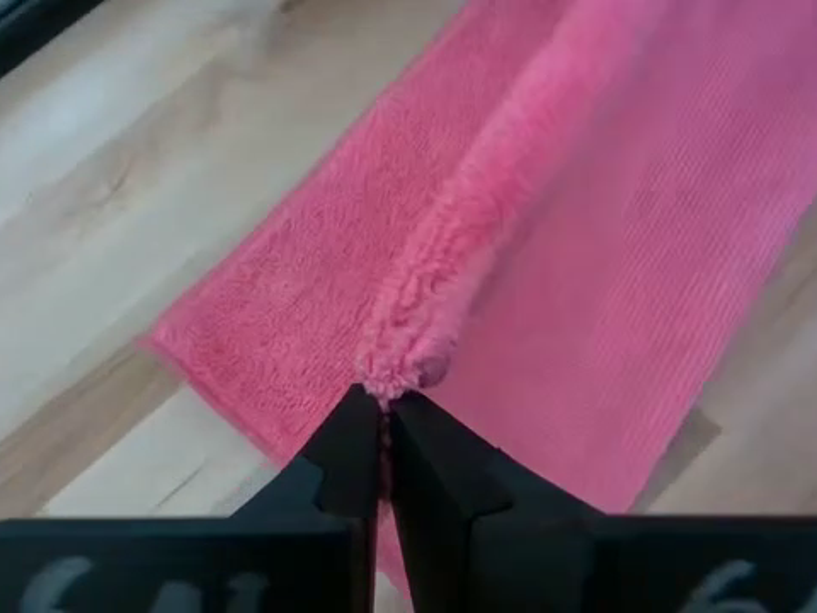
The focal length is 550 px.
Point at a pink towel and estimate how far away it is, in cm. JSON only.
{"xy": [528, 237], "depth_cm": 18.6}
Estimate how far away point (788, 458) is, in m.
0.154
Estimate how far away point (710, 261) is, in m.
0.178
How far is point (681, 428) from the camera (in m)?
0.163
